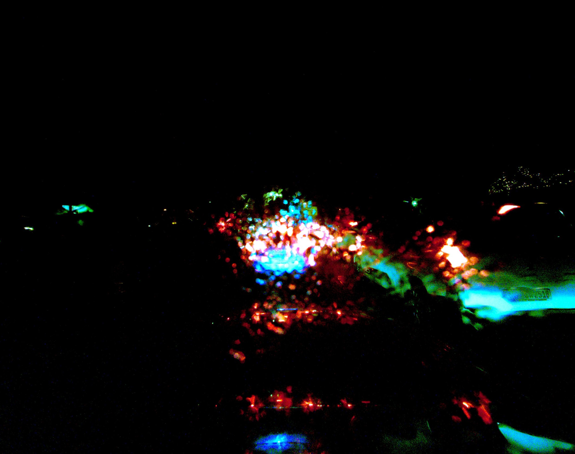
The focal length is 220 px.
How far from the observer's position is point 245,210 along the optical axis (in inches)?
606

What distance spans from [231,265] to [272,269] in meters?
3.51

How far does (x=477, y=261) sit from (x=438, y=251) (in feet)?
1.36

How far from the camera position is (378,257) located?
15.2 ft

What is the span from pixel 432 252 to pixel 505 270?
76 cm

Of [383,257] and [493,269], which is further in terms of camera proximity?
[383,257]

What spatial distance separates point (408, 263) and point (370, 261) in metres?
1.64

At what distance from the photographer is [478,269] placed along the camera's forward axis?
2.60 m

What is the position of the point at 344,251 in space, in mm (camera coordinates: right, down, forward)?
(2412, 1176, 9854)

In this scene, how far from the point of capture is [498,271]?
2580 mm

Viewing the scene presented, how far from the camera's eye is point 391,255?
13.2ft

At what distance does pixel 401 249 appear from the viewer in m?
3.69

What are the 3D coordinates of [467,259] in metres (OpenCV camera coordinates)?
(2.17, 0.41, 2.65)

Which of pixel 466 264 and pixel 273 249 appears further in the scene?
pixel 273 249

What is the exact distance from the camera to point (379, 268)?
14.7ft

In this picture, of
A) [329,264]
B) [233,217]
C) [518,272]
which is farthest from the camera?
[233,217]

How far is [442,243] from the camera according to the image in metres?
2.80

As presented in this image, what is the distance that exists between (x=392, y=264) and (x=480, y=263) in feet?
4.78

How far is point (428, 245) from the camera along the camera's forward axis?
299cm

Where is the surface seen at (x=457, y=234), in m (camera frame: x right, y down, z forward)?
(2.08, 0.11, 2.69)

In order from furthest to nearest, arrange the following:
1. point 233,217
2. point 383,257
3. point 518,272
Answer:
point 233,217 > point 383,257 > point 518,272

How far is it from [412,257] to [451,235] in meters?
0.70
